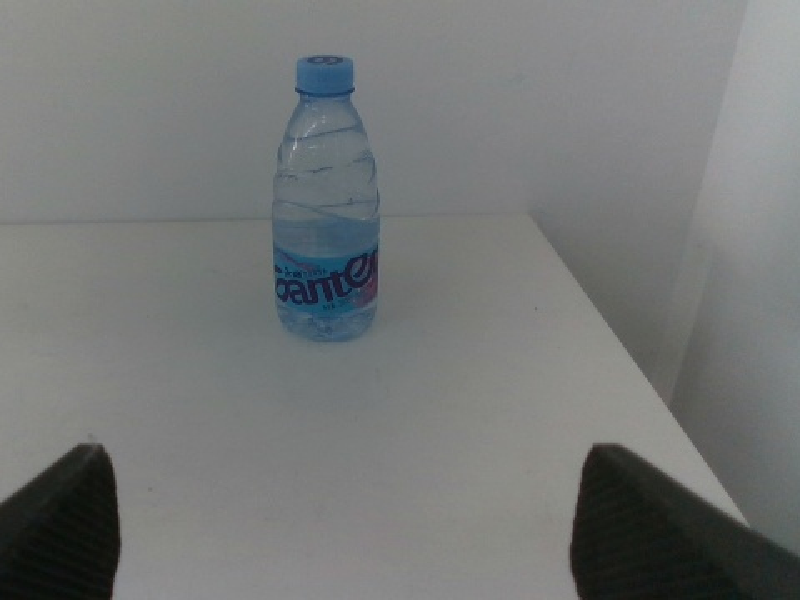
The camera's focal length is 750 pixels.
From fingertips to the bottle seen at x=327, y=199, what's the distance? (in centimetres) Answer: 31.2 cm
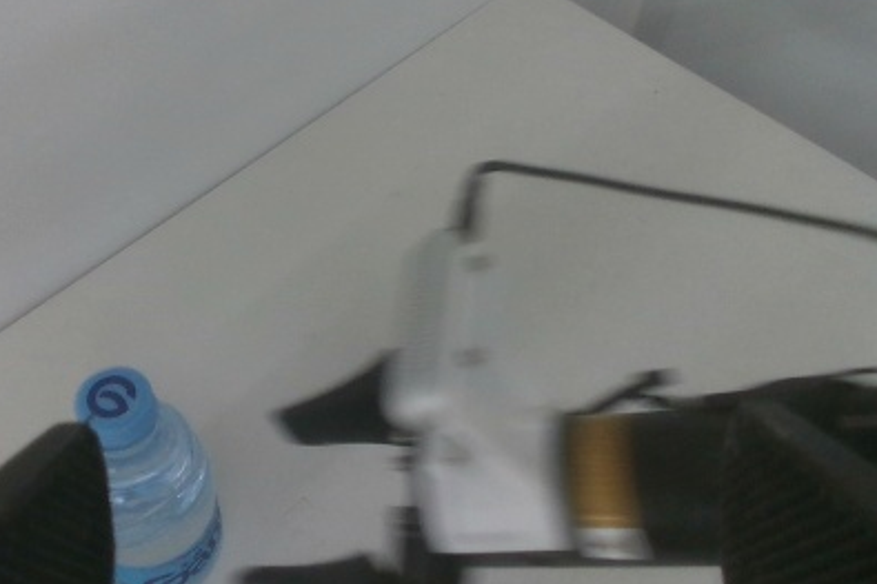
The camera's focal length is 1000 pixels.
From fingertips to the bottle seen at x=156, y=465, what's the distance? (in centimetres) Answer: 33.4 cm
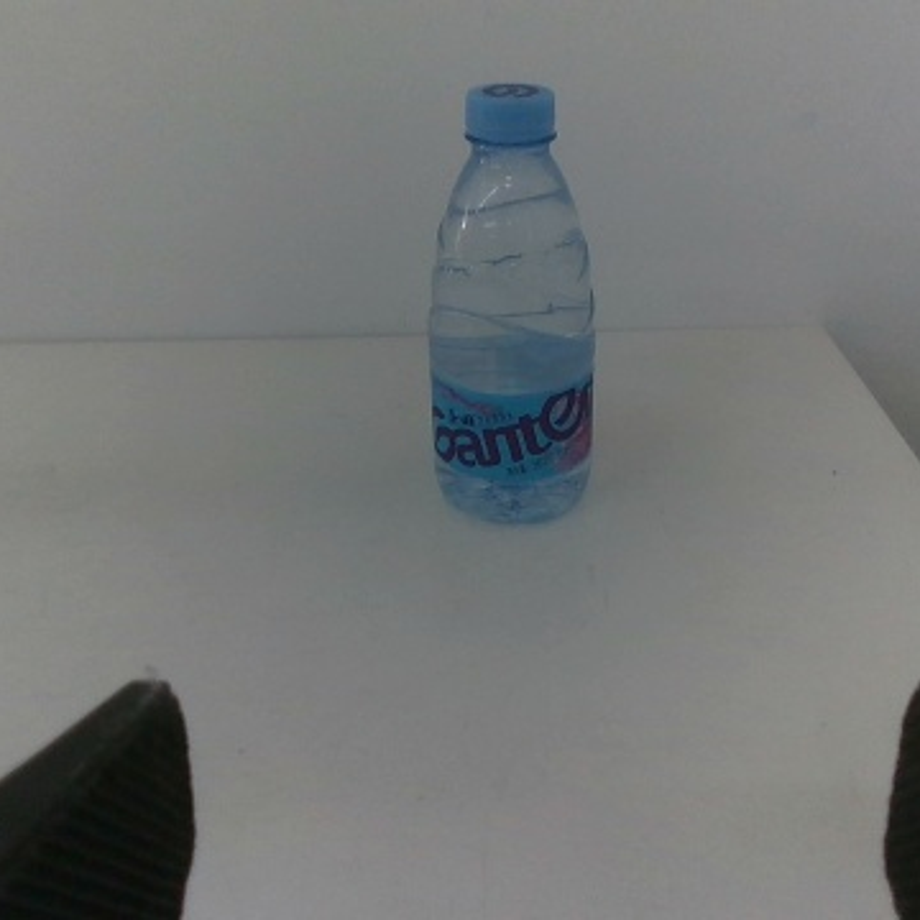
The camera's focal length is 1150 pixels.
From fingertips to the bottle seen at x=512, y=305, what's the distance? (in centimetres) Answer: 31.1 cm
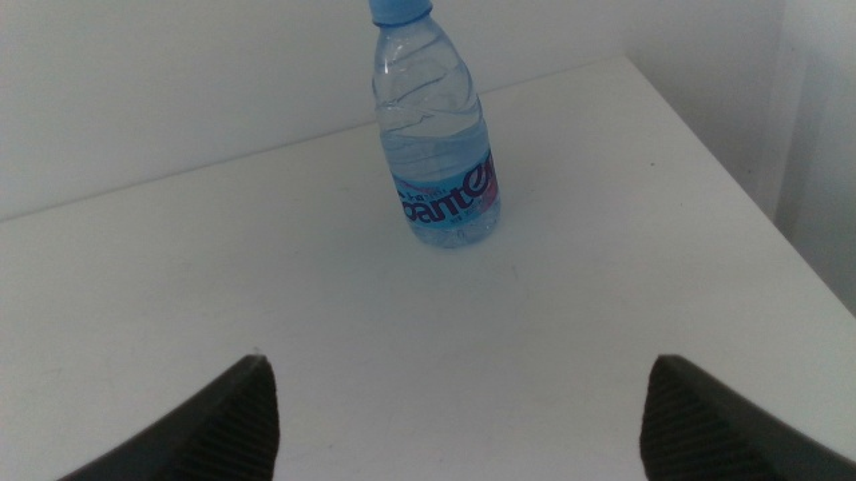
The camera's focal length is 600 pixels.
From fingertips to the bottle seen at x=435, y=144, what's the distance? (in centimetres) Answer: 24.0 cm
